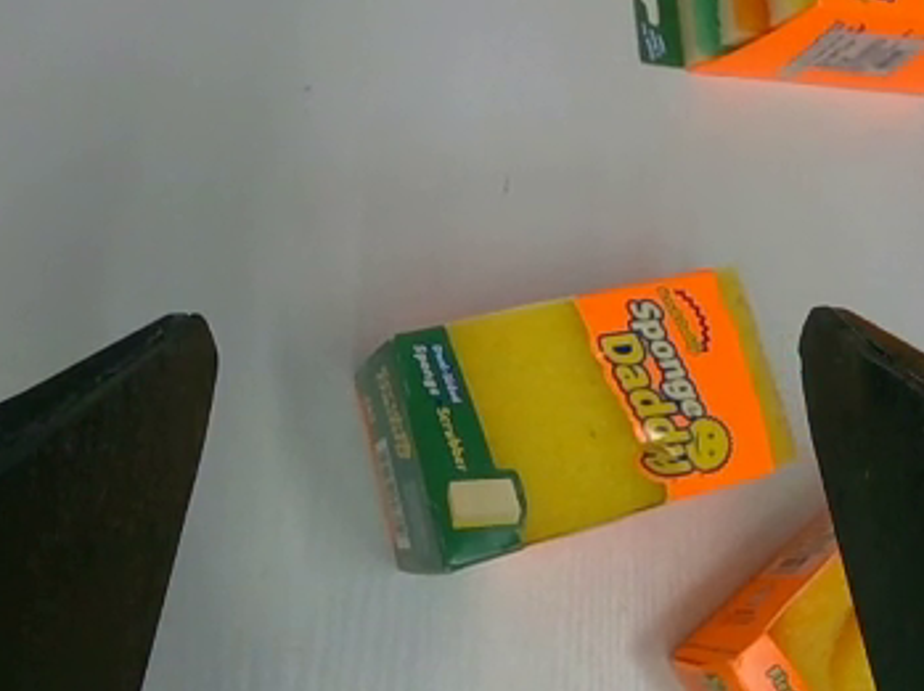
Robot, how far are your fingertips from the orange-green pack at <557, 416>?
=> Roughly 6.9 in.
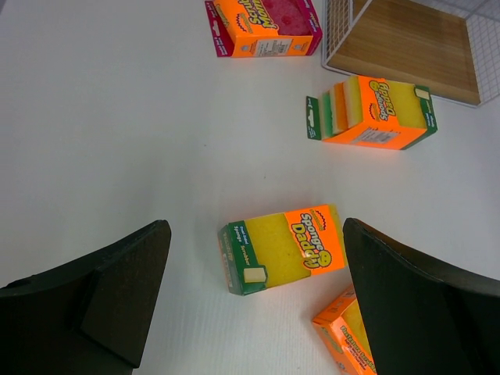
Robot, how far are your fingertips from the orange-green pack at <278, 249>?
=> Roughly 6.4 in.
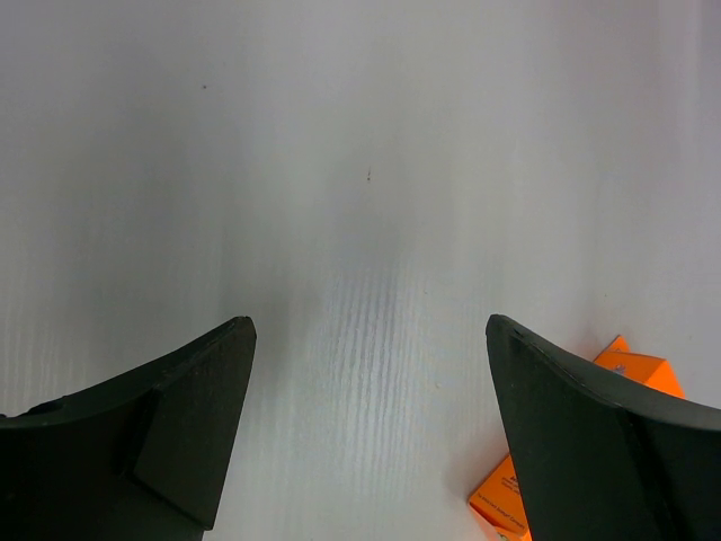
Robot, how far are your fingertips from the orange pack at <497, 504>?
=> Roughly 5.7 in.
